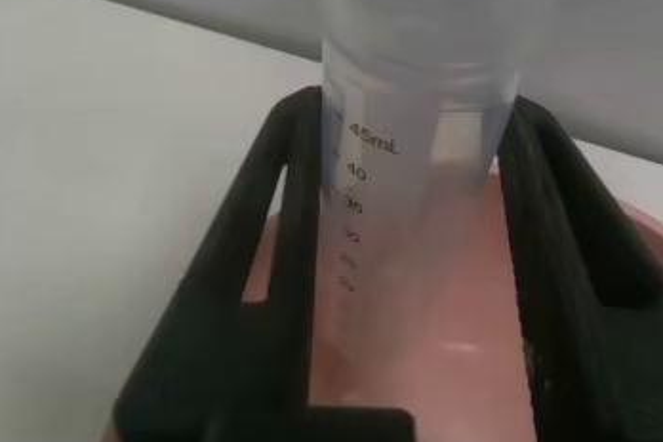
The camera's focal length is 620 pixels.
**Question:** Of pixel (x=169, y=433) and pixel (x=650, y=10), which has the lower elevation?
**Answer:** It's pixel (x=650, y=10).

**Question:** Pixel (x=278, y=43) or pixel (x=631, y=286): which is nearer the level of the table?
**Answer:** It's pixel (x=278, y=43).

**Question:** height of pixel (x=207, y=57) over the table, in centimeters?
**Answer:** Its height is 0.0 cm.

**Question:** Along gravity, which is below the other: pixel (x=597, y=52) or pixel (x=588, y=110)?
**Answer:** Pixel (x=588, y=110) is lower.

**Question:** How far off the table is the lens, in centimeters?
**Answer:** It's 20.4 cm up.

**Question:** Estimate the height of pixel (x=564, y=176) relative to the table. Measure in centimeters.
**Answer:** It's 11.3 cm up.

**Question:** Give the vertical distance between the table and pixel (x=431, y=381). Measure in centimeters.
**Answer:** It's 3.5 cm up.

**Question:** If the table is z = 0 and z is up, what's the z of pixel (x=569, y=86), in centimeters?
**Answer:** Its height is 2.6 cm.

